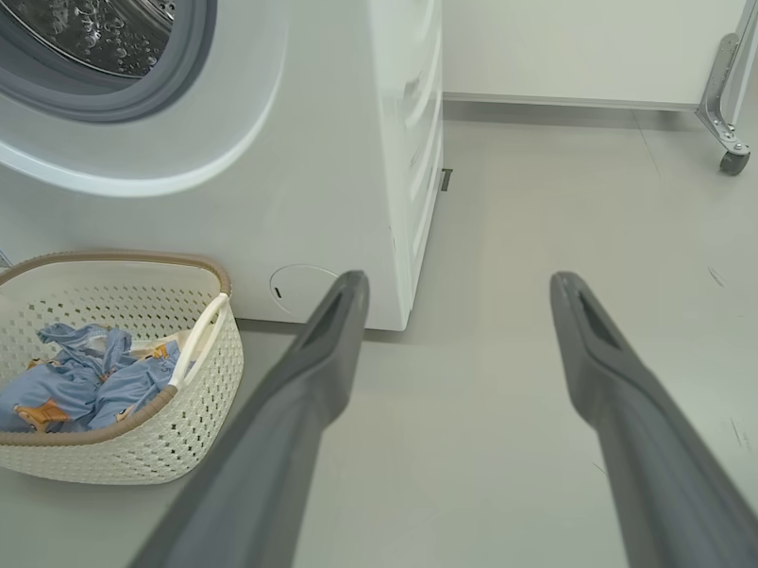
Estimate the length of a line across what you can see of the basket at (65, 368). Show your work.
Physical size ~ 24.7 cm
Edges: (60, 480), (72, 253)
Size in the image = sqrt((72 - 60)**2 + (480 - 253)**2) = 227 px
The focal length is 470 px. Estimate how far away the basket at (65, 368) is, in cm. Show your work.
Depth = focal length * physical size / size in the image = 470 * 24.7 / 227 = 51.1 cm
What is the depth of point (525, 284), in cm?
68.7
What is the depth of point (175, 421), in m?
0.420
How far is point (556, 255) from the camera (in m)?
0.736
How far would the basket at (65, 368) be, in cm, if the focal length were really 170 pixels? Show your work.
Depth = focal length * physical size / size in the image = 170 * 24.7 / 227 = 18.5 cm
